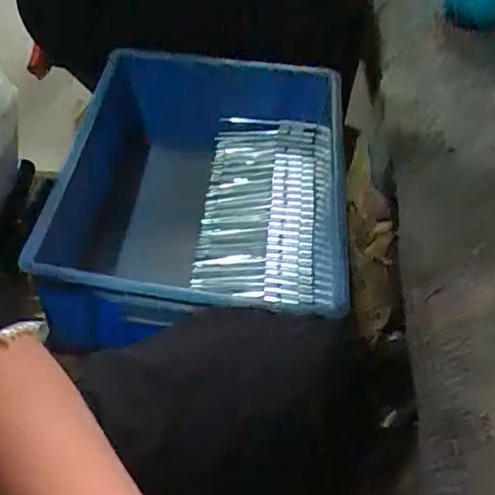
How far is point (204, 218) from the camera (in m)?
0.582
